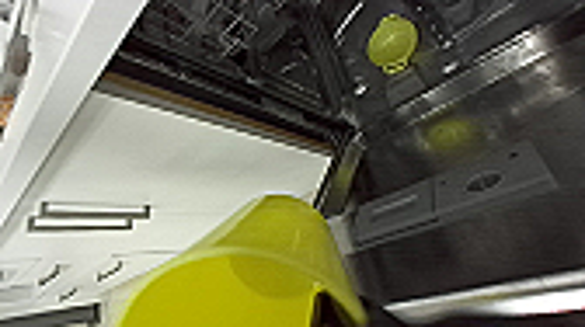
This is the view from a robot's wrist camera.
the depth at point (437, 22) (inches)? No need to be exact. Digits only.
30
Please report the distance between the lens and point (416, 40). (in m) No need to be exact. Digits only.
0.80
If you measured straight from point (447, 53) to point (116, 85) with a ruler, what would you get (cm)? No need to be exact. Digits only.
71
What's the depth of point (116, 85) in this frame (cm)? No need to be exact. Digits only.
45
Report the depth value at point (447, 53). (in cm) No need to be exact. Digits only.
75
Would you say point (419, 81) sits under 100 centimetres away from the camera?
yes
